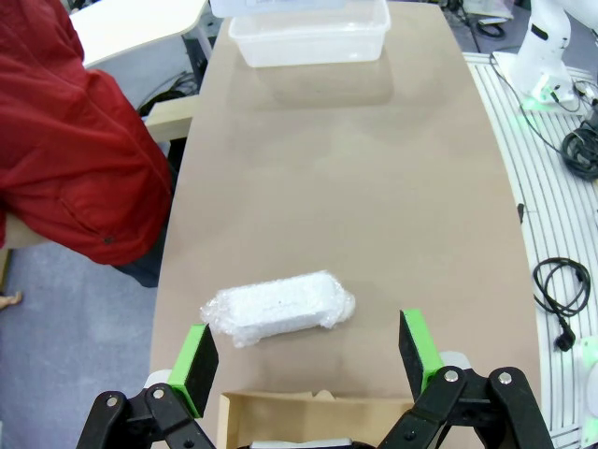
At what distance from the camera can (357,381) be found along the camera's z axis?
428mm

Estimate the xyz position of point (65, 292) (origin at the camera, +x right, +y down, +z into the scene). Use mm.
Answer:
(-1337, 353, 1571)

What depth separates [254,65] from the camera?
680 millimetres

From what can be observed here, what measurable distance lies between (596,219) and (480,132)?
0.41 m

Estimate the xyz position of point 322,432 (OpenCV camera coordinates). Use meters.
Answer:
(0.027, 0.274, 0.402)

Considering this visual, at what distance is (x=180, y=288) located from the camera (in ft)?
1.68

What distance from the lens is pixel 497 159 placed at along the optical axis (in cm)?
53.5

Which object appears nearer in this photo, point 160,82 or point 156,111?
point 156,111

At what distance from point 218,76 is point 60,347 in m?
1.67

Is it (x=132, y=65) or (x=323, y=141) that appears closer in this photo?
(x=323, y=141)

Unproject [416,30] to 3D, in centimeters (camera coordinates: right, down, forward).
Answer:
(27.6, -48.4, 69.5)

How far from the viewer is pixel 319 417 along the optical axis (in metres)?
0.41

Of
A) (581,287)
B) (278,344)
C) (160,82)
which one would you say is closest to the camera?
(278,344)

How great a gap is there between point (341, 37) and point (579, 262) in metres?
0.69

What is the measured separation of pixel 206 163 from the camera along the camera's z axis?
602mm

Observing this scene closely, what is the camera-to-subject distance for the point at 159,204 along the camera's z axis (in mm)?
721

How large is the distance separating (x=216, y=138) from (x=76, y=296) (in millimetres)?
1520

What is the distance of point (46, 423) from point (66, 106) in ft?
6.03

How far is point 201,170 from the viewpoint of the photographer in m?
0.60

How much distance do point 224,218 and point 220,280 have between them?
0.10 meters

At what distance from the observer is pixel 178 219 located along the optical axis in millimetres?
563

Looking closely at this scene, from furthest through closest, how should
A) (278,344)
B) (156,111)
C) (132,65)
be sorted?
(132,65) → (156,111) → (278,344)

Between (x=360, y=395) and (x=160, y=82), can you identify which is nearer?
(x=360, y=395)
